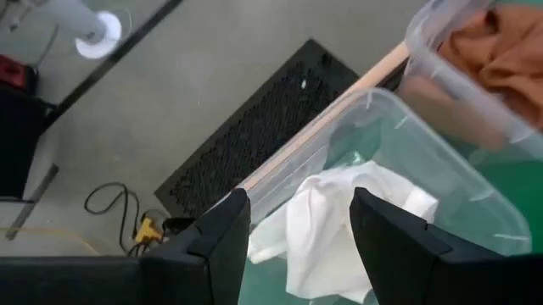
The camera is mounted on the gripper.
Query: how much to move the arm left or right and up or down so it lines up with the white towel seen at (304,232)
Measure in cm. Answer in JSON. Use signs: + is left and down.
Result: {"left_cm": -2.0, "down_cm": 11.3}
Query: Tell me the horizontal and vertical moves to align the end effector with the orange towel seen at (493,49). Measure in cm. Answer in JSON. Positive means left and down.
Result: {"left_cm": -24.0, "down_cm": -6.3}
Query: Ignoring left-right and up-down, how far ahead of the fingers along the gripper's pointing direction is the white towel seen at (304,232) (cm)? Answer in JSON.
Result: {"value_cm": 13.7}
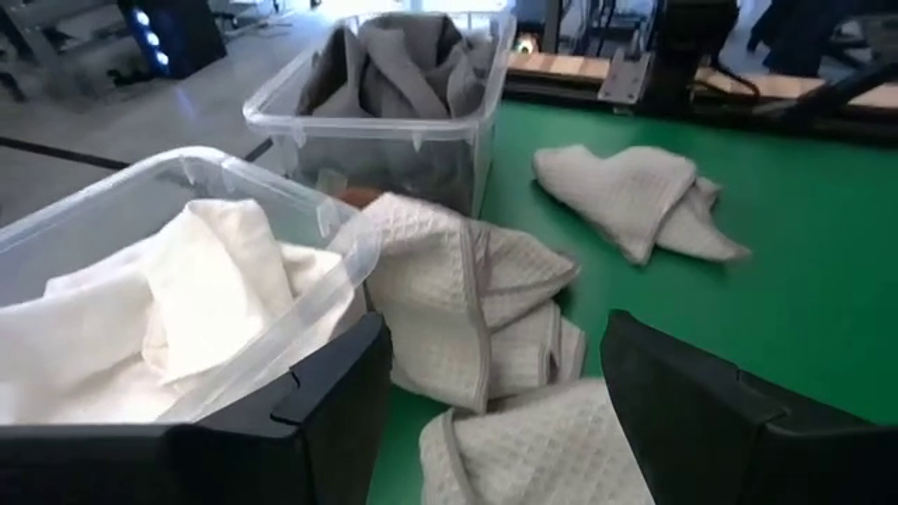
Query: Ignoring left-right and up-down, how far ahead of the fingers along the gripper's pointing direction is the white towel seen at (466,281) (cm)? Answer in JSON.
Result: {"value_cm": 12.0}
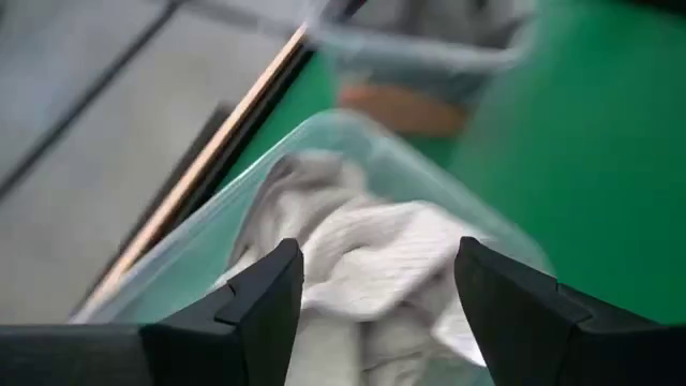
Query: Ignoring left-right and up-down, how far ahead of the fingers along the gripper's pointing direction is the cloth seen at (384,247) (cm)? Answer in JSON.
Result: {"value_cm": 9.3}
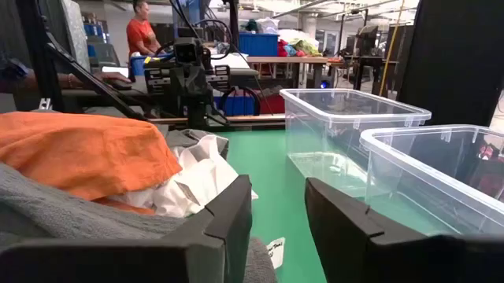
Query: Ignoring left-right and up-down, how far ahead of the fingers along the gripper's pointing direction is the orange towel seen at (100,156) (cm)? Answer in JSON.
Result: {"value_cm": 14.2}
